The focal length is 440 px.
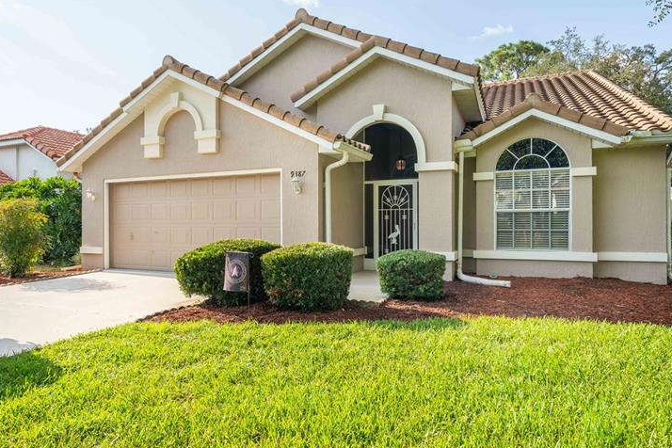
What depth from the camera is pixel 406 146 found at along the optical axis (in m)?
12.5

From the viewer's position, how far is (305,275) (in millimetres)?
6869

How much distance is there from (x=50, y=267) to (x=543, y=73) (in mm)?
26302

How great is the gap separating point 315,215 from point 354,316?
145 inches

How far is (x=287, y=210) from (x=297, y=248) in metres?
3.21

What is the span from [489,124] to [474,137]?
0.44m

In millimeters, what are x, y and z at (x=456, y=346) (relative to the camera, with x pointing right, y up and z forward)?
(1391, -1435, 5254)

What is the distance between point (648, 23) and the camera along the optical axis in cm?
1062

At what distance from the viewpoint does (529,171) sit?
1093 centimetres

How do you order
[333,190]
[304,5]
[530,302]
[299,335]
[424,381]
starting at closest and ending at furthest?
1. [424,381]
2. [299,335]
3. [530,302]
4. [333,190]
5. [304,5]

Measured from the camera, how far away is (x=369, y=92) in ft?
37.0

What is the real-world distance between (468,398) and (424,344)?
1.47 m

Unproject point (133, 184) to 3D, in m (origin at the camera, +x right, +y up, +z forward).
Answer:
(-5.93, 1.14, 12.28)

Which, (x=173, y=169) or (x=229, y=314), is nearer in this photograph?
(x=229, y=314)

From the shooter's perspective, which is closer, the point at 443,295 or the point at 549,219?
the point at 443,295

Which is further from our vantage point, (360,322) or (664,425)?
(360,322)

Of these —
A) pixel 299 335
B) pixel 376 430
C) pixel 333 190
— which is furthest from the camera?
pixel 333 190

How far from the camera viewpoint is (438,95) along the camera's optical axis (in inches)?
421

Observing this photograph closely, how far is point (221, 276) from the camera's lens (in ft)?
24.1

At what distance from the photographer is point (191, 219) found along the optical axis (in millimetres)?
11547

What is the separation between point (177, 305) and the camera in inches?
301

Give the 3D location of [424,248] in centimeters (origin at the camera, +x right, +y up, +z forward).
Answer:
(209, -58, 1071)

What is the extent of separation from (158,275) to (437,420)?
31.1 ft
